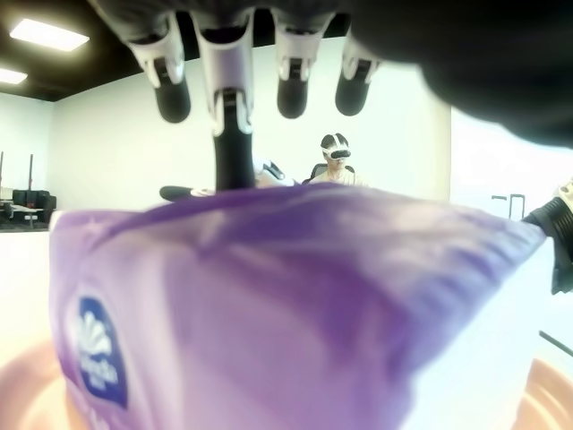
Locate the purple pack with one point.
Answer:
[269, 304]

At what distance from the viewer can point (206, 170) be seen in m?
4.13
